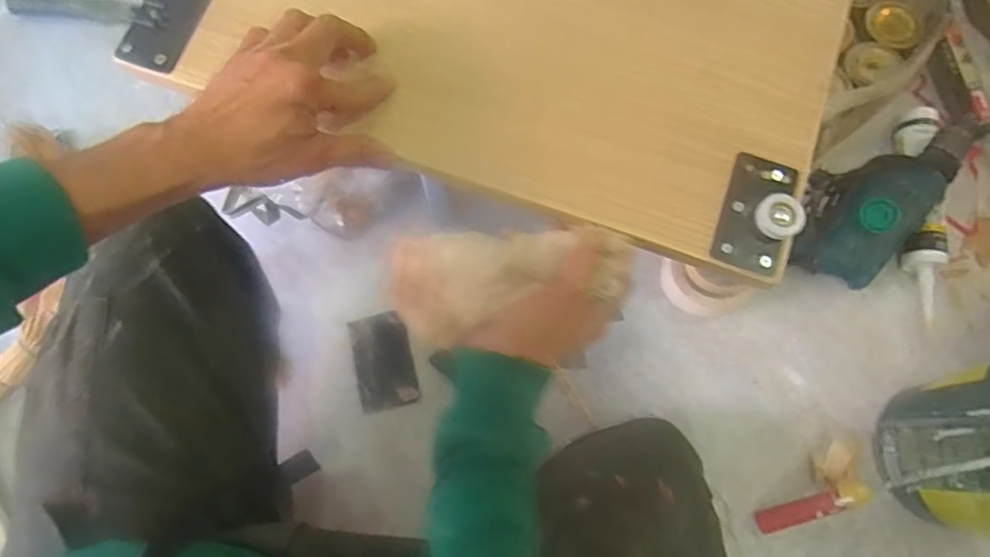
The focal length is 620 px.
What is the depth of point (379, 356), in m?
0.75
